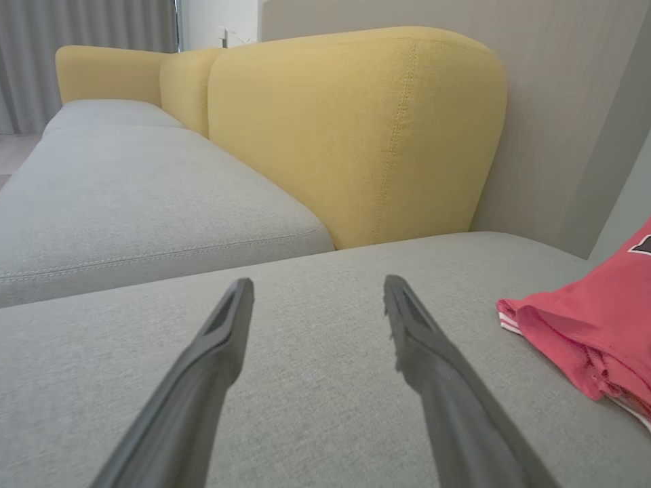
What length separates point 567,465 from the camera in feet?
0.616

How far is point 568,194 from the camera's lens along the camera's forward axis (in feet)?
2.043

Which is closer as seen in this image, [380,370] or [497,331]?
[380,370]

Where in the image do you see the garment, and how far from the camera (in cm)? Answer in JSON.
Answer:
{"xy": [641, 318], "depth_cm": 25.5}

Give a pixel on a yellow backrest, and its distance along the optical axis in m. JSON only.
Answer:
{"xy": [357, 129], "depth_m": 0.598}

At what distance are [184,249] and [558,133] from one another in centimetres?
69.2

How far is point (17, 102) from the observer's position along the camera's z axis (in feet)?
8.657

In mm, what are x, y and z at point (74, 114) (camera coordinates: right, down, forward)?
(-1148, -595, 1472)

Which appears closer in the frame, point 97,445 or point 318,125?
point 97,445

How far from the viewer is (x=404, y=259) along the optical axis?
425 mm

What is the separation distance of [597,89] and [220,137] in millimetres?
1129

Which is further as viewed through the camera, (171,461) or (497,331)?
(497,331)

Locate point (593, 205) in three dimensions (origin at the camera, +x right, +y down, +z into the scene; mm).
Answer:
(540, -77, 668)

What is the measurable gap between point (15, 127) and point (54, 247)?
3.392 meters

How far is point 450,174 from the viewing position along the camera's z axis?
630 millimetres

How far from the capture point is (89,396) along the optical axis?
191mm

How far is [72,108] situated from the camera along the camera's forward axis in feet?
5.628

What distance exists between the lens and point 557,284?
404 millimetres

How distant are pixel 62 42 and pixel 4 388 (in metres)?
3.628
